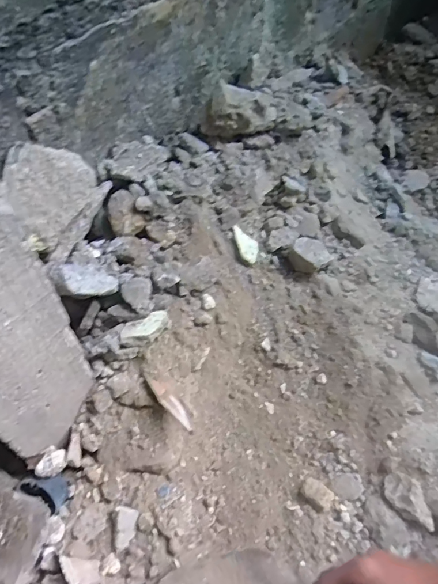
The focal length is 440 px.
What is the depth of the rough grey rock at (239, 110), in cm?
62.5
